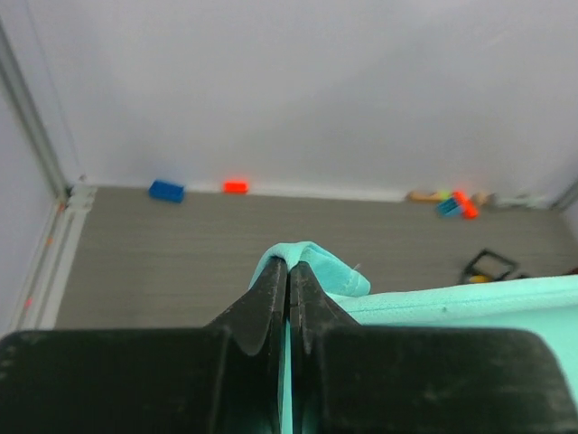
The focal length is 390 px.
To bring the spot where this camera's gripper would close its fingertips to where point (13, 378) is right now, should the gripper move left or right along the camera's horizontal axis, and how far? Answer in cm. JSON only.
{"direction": "left", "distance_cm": 2.1}

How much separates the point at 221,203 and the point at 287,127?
0.21 m

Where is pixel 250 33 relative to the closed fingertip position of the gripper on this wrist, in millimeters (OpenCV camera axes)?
(-58, -304, 457)

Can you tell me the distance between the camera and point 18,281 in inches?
25.93

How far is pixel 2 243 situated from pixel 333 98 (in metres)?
0.60

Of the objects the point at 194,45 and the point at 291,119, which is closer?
the point at 194,45

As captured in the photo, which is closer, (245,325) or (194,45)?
(245,325)

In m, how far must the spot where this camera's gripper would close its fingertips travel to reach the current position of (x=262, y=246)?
0.63

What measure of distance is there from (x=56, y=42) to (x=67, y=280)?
1.257ft

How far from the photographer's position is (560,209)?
996 mm

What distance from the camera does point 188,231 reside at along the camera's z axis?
771mm

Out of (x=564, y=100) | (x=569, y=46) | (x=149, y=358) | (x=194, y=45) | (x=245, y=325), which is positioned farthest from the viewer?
(x=564, y=100)

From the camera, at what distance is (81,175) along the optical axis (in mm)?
800

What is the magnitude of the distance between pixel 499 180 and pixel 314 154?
469 millimetres

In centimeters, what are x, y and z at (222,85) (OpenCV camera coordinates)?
(-11.4, -22.6, 67.0)

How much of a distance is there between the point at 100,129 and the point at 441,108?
25.31 inches

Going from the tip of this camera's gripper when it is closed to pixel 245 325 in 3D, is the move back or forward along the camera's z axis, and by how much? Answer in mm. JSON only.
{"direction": "back", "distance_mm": 67}

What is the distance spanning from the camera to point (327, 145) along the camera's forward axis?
79.5 centimetres

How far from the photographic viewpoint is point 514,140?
2.719 ft

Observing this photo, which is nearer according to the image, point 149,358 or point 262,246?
point 149,358

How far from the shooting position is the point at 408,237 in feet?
2.78

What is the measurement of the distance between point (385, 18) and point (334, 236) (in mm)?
413

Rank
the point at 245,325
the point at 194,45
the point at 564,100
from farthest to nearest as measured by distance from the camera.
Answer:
the point at 564,100 > the point at 194,45 > the point at 245,325

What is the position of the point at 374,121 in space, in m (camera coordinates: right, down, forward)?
(0.166, -0.186, 0.759)

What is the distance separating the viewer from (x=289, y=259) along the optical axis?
0.462 feet

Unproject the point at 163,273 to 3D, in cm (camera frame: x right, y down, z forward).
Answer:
(-22.6, 10.2, 70.6)

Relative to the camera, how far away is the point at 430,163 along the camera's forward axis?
861 mm
